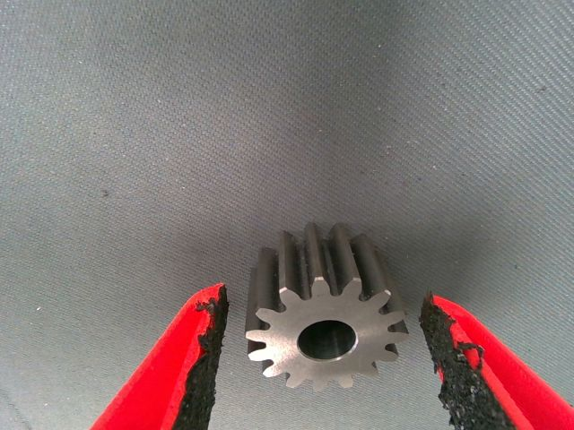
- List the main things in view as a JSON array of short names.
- ["metal gear", "left gripper finger", "right gripper finger", "dark grey textured surface"]
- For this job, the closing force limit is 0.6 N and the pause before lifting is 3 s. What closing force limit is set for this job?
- 0.6 N
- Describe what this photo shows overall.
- A metal gear with a round hole through its middle rests on a dark grey, finely textured surface. Two red gripper fingers with black textured pads reach in from the bottom corners, one on each side of the gear.
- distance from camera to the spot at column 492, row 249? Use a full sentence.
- From the lens, the spot at column 492, row 249 is about 11.1 cm away.
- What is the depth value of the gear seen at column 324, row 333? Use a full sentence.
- Relative to the camera, the gear seen at column 324, row 333 sits at a depth of 9.5 cm.
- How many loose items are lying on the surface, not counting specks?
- There is one.
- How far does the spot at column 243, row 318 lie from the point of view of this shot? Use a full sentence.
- The distance from the camera to the spot at column 243, row 318 is 12.1 cm.
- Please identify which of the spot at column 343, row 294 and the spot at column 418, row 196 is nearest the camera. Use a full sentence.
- Measured from the camera, the closer of the spot at column 343, row 294 and the spot at column 418, row 196 is the spot at column 343, row 294.
